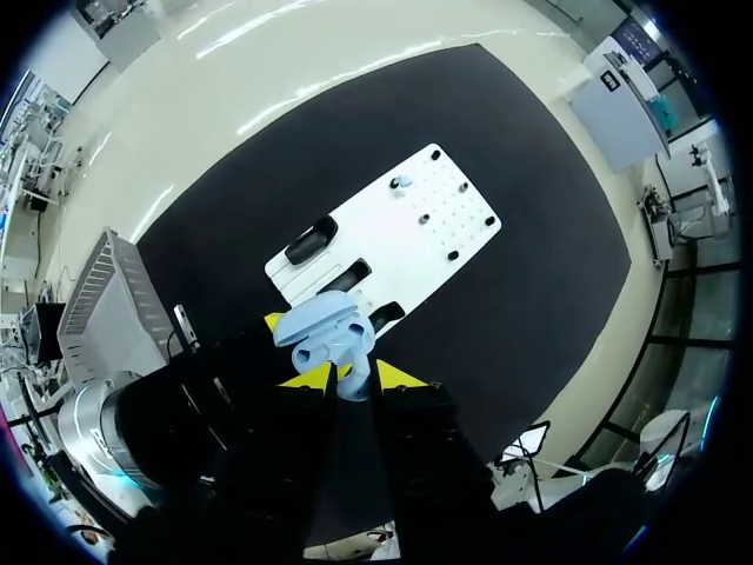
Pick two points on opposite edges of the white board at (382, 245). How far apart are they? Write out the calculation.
True size ≈ 15.9 cm
Edge pixels: (349, 200), (424, 301)
Size in the image = √((424 - 349)² + (301 - 200)²) = 126 px
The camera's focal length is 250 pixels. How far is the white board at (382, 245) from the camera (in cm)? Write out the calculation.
Depth = focal length · true size / size in the image = 250 · 15.9 / 126 = 31.5 cm
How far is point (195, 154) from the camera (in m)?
0.31
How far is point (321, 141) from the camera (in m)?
0.32
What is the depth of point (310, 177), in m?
0.31
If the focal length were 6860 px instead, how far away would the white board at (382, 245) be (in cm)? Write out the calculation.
Depth = focal length · true size / size in the image = 6860 · 15.9 / 126 = 865.7 cm
